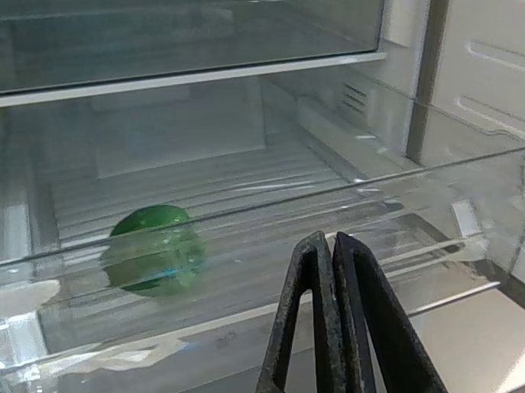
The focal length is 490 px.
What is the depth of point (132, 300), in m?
0.314
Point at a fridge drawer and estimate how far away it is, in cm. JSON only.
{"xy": [37, 38], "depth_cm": 40.7}
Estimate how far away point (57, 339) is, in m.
0.293
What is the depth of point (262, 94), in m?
0.627
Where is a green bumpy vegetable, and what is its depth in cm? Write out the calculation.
Pixel: (153, 261)
Endpoints: (108, 277), (196, 233)
Apparent size = sqrt((196 - 108)**2 + (277 - 233)**2) = 98 px
True size ~ 5.6 cm
Distance = focal length * true size / apparent size = 490 * 5.6 / 98 = 28.0 cm
